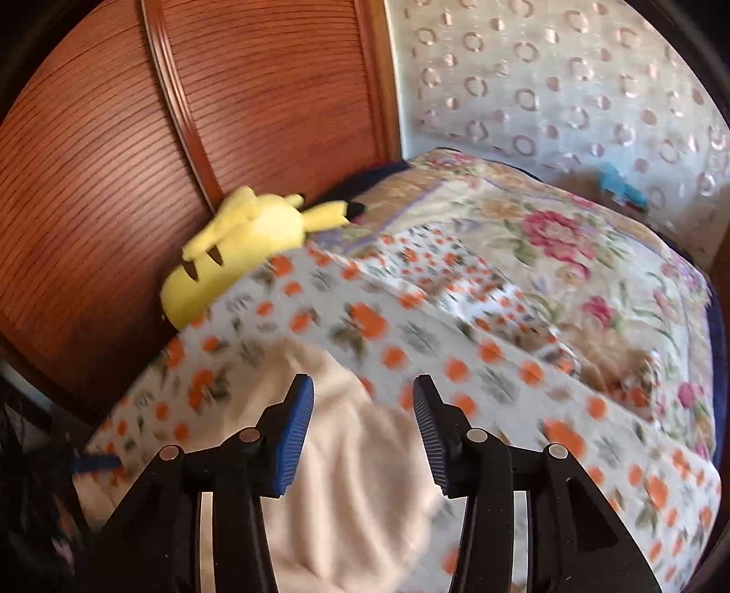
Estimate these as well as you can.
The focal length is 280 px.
What depth does the camera see the point at (236, 236) at?
Answer: 19.1 inches
I'd like the distance from the camera to the point at (524, 480).
Answer: 2.4 inches
Compute the depth of the point at (237, 256) in camera coordinates.
Answer: 19.2 inches
